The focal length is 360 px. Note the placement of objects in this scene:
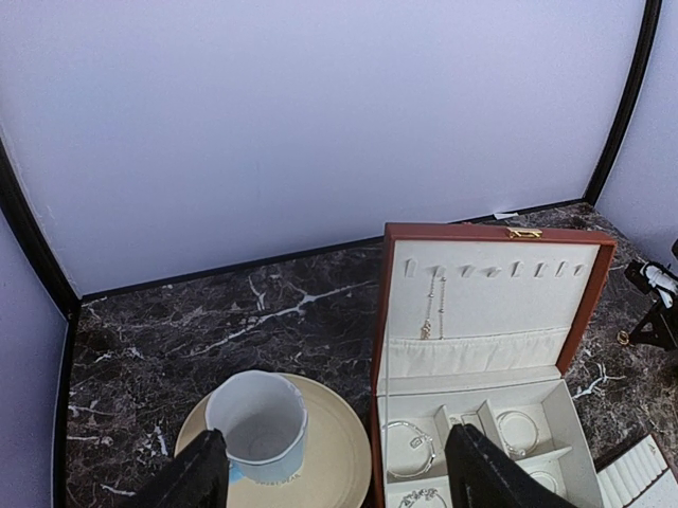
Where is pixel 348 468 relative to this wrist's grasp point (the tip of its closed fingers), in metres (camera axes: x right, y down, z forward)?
(0.016, 0.159, 0.230)

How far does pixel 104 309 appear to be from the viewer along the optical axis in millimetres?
477

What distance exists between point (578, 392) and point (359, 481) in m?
0.320

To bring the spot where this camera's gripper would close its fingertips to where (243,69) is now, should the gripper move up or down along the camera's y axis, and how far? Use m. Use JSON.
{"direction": "up", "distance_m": 0.279}

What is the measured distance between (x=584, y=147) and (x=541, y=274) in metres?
0.615

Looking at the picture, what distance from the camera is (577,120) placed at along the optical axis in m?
0.622

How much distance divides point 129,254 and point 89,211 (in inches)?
3.80

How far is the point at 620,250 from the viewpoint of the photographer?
24.39 inches

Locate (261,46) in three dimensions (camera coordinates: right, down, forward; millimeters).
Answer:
(-82, -250, 380)

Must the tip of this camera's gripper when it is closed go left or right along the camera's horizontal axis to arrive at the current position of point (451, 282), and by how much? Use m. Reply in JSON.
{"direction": "right", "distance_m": 0.104}

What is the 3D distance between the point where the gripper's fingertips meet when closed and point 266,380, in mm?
216

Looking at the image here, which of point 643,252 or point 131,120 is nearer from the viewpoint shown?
point 131,120

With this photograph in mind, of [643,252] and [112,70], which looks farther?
[643,252]

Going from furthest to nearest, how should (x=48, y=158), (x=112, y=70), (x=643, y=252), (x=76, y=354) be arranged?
(x=643, y=252)
(x=76, y=354)
(x=48, y=158)
(x=112, y=70)

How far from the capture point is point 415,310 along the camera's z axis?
318 millimetres

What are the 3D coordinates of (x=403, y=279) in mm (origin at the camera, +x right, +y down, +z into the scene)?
(62, 21, 302)

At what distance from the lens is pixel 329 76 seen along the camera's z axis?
43.3 cm

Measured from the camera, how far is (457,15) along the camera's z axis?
1.365 feet

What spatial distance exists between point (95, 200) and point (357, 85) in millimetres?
393

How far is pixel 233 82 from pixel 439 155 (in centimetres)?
34.9

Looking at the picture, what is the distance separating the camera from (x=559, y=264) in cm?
30.0

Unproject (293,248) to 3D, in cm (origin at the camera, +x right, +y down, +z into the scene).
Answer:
(-5.9, -1.2, 60.1)

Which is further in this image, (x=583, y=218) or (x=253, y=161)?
(x=583, y=218)

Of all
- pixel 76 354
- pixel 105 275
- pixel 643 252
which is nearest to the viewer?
pixel 76 354

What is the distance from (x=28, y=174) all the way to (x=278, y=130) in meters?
0.356

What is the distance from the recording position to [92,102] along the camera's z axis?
1.140ft

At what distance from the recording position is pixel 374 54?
1.406 feet
